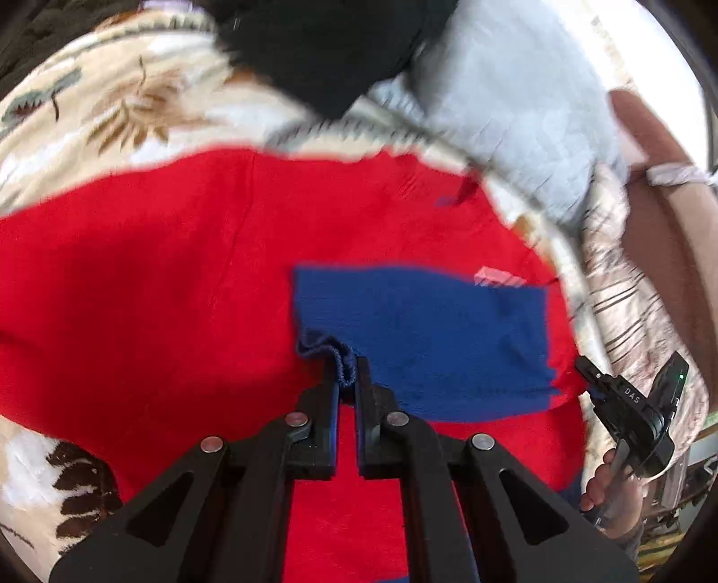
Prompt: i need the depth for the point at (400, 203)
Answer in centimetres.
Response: approximately 18.9 cm

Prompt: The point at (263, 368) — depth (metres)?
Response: approximately 0.114 m

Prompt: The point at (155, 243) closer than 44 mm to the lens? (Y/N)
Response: N

